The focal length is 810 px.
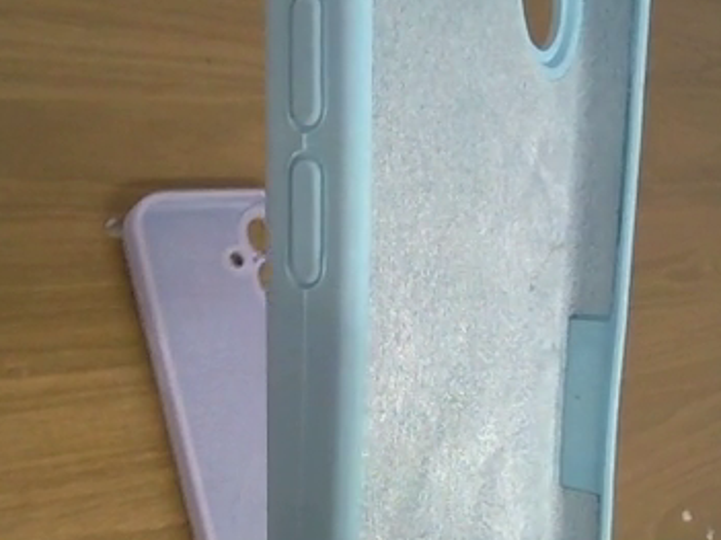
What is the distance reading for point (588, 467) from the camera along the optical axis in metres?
0.135

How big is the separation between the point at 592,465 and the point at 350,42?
0.301 ft

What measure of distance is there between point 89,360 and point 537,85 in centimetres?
18.2

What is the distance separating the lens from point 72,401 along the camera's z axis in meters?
0.247

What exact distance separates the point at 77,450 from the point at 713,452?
1.229 ft

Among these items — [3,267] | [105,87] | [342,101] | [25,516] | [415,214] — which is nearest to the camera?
[342,101]

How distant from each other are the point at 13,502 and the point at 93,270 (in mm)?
81

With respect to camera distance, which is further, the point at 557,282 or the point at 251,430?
the point at 251,430

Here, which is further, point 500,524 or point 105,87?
point 105,87

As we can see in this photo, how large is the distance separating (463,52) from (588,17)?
0.030m

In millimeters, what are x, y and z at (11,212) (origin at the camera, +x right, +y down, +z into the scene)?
(-113, -19, 255)

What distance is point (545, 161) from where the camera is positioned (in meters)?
0.128

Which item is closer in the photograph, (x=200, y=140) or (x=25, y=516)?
(x=25, y=516)

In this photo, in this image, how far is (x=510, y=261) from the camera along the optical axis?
0.123 meters

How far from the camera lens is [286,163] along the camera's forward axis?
0.072 m

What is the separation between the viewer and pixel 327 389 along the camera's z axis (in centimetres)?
7.1

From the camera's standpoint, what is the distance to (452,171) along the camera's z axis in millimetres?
111

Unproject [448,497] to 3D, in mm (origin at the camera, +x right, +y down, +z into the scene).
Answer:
(13, 32, 113)

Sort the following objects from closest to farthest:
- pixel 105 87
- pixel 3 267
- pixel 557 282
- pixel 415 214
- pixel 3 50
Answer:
pixel 415 214 → pixel 557 282 → pixel 3 267 → pixel 3 50 → pixel 105 87

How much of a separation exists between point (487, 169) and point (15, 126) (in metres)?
0.203

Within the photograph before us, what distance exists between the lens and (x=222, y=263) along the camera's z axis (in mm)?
296

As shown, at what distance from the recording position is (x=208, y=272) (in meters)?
0.291

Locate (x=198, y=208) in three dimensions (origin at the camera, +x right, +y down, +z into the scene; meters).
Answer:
(-0.060, -0.022, 0.296)
